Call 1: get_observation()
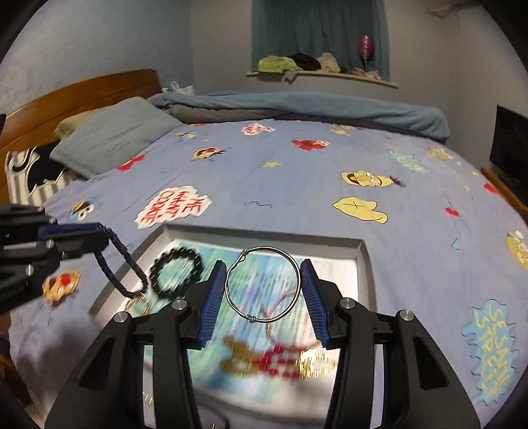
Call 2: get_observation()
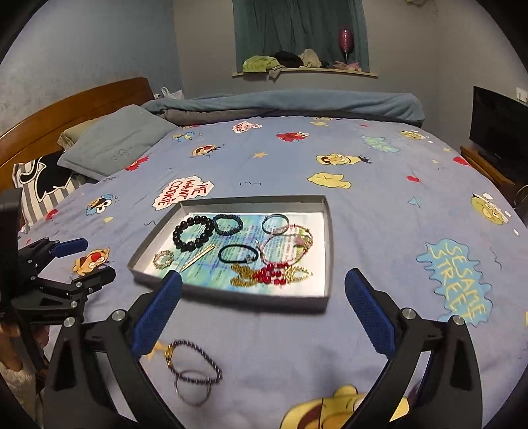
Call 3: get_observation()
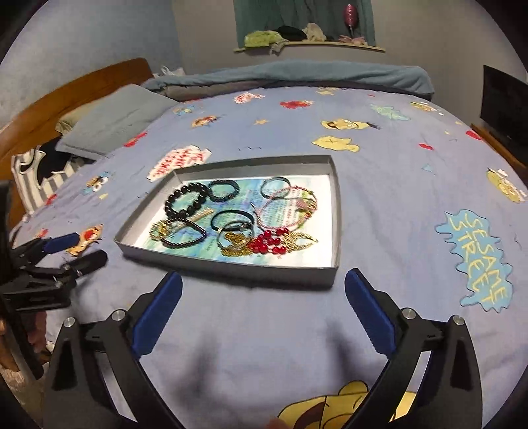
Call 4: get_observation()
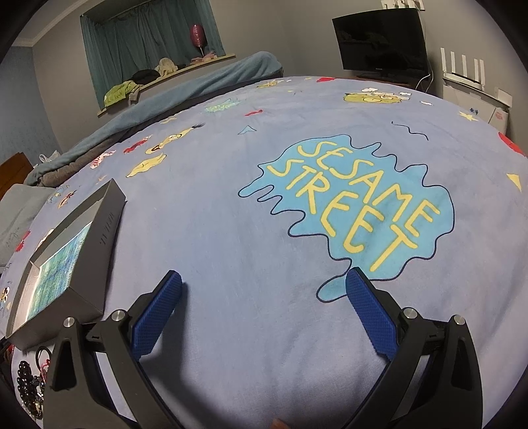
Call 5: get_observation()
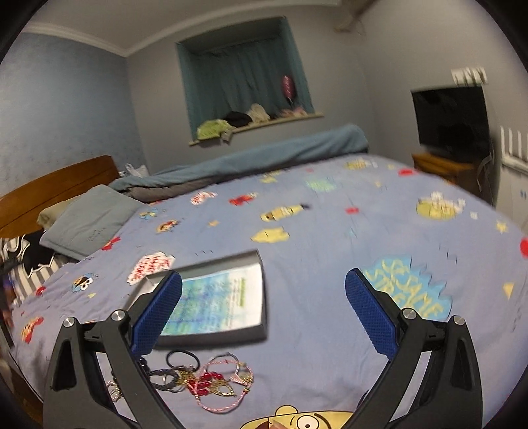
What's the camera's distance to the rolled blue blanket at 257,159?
It's about 121.4 cm away.
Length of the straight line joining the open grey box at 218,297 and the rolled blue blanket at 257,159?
100.3 cm
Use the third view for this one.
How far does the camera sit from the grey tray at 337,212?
Maybe 20.5 cm.
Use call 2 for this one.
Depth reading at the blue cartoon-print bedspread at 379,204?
34.2 cm or so.
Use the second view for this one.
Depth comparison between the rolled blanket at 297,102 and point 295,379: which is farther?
Probably the rolled blanket at 297,102.
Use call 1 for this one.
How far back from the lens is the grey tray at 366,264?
19.4 cm from the camera.
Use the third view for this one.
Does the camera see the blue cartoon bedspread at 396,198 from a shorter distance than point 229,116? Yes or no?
Yes.
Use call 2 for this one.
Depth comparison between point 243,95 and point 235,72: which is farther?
It's point 235,72.
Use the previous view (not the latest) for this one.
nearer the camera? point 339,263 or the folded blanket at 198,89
Going with point 339,263.
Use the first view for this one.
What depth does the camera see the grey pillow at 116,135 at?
I'd estimate 69.7 cm.
